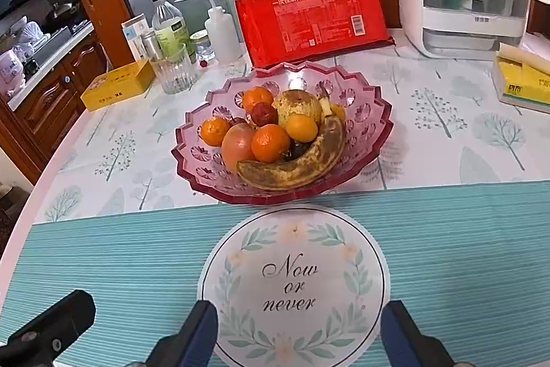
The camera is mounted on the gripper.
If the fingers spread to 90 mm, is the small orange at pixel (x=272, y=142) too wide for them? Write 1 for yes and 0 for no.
0
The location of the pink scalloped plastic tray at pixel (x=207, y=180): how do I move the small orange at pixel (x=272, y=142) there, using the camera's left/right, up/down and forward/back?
Left by 77 mm / down by 40 mm / forward by 15 mm
